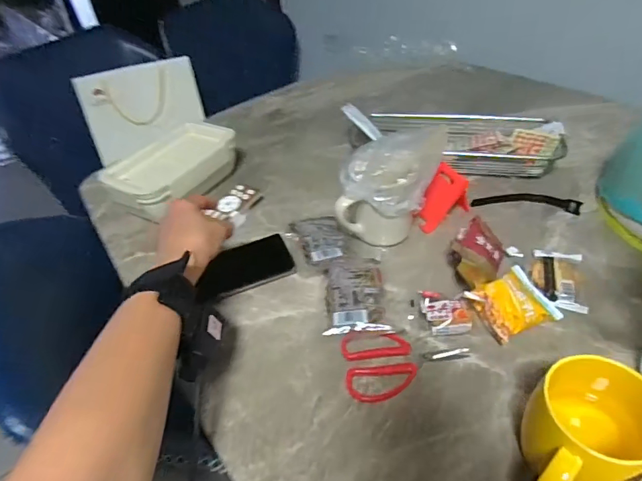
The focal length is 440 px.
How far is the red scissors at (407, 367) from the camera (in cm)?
43.5
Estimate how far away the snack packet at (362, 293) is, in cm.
49.2
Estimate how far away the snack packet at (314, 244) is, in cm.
57.0
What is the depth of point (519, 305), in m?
0.44
